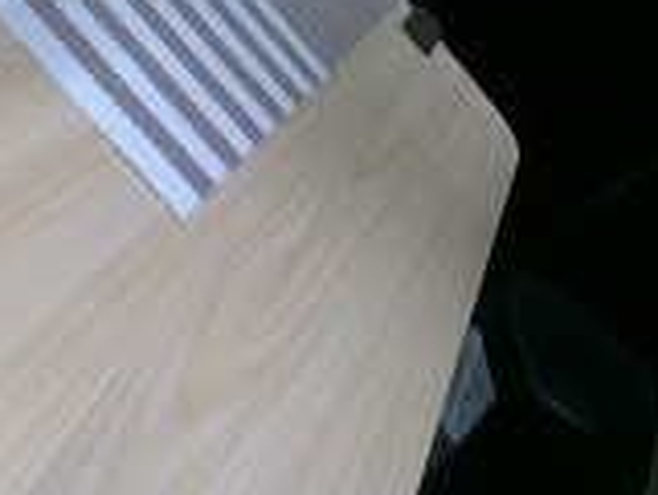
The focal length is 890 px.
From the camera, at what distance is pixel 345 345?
263 mm

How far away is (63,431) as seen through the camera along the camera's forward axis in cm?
16.7

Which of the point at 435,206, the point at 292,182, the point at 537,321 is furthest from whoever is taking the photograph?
the point at 537,321

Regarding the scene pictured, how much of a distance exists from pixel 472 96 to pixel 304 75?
0.546 feet

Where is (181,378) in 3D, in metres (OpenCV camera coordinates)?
(-0.034, 0.030, 0.202)

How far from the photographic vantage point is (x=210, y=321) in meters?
0.22

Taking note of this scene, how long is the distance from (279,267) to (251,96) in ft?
0.24

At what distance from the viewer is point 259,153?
287 millimetres

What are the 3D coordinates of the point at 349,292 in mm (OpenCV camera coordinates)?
(6, 14, 282)

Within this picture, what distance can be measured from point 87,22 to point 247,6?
99 millimetres

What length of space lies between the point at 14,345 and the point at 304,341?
0.318 ft

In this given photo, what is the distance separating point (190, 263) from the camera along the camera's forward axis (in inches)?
9.01

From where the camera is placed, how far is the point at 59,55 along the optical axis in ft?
0.77

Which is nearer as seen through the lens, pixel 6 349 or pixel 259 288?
pixel 6 349

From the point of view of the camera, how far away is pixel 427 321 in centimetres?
30.9

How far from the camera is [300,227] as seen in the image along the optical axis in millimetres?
282

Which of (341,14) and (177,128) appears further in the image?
(341,14)

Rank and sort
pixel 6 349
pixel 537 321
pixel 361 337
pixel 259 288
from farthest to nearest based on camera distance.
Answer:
pixel 537 321, pixel 361 337, pixel 259 288, pixel 6 349

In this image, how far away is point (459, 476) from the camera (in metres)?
0.47

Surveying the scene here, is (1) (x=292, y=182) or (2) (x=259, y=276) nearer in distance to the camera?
(2) (x=259, y=276)

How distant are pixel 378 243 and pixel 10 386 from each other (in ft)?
0.56

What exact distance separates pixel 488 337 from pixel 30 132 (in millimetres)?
242

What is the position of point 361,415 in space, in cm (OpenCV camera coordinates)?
(0.9, 4.7, 24.9)
